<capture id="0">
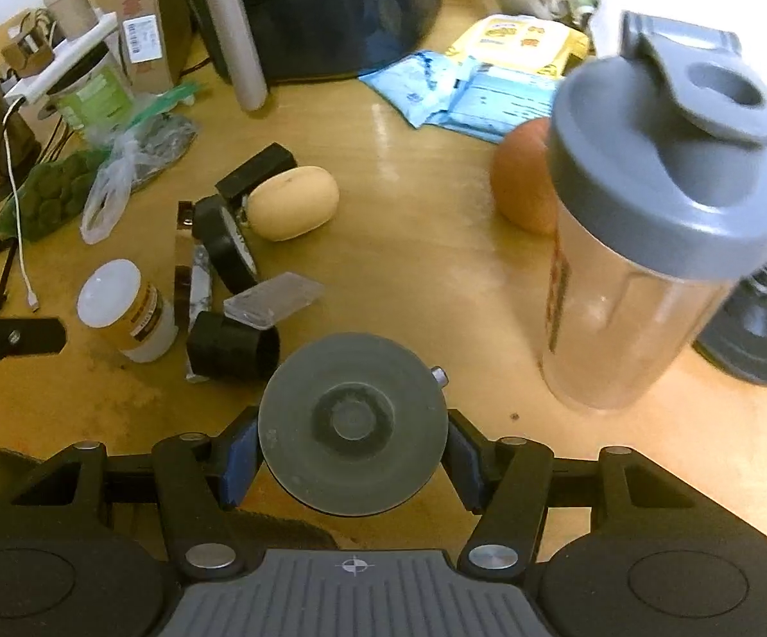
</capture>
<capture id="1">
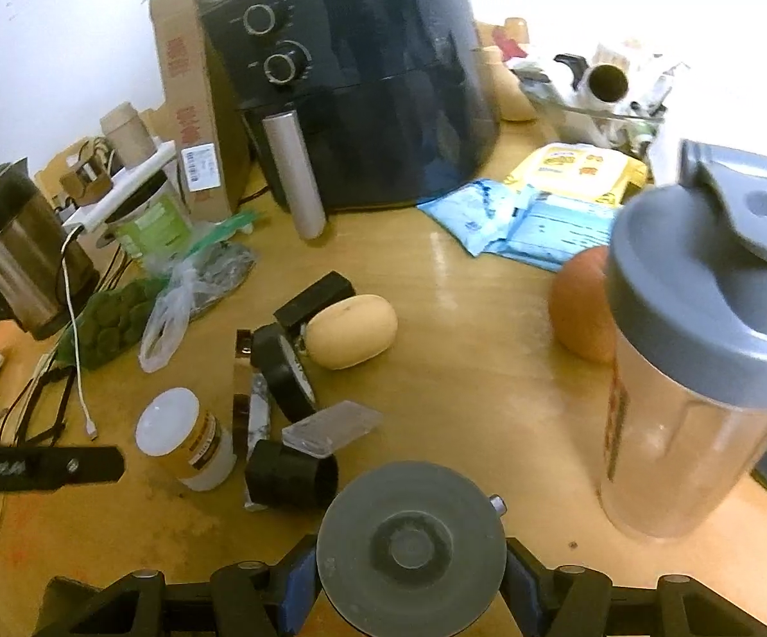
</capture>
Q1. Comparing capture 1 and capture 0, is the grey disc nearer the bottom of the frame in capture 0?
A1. no

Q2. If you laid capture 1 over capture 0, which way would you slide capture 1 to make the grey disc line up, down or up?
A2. up

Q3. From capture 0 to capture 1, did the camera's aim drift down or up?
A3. up

